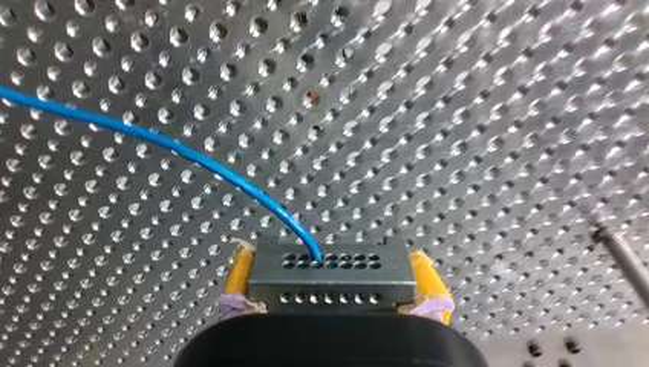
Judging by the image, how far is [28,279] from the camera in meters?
0.330

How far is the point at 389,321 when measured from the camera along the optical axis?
0.266 ft

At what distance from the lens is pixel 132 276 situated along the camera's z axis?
12.90 inches

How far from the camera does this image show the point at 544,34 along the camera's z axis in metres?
0.227

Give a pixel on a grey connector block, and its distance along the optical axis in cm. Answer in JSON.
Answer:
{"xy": [329, 271], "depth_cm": 11.7}

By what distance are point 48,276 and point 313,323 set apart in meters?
0.317

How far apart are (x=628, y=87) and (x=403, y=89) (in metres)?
0.118

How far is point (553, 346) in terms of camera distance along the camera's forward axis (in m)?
0.371

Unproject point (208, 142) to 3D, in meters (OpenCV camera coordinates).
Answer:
(-0.068, -0.031, 0.265)

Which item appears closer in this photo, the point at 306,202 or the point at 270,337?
the point at 270,337

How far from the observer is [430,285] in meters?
0.118

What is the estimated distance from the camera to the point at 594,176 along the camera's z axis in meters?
0.276

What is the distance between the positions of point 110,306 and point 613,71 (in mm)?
359

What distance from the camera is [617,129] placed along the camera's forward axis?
0.257m

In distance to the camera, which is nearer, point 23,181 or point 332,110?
point 332,110

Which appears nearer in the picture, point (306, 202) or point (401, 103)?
point (401, 103)

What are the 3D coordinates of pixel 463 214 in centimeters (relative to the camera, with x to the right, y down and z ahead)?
(8.7, 1.2, 29.3)

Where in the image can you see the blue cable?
[190, 156]

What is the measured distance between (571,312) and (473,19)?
24.1 cm
